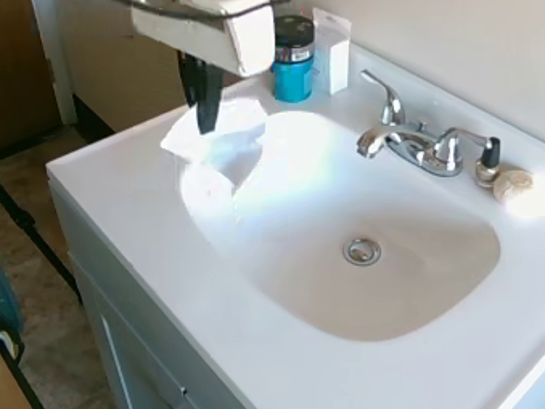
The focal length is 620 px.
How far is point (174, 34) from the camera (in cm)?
64.4
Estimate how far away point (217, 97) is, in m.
0.67
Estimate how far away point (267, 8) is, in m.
0.58
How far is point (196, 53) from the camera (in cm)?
62.5
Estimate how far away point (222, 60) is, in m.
0.60
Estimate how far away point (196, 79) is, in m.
0.65
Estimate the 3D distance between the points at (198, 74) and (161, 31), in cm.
6.3
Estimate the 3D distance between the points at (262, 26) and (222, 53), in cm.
5.0
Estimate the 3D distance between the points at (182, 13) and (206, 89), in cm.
8.1
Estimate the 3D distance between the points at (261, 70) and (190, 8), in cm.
10.0
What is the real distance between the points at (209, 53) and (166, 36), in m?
0.08
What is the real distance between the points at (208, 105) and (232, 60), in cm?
9.6
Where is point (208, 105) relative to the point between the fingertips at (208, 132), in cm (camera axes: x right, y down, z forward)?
0.6, -3.0, -3.1
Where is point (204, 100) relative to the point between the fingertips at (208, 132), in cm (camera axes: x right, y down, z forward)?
0.4, -3.5, -3.7
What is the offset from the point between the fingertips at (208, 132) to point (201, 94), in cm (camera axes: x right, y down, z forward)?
0.1, -4.2, -3.6
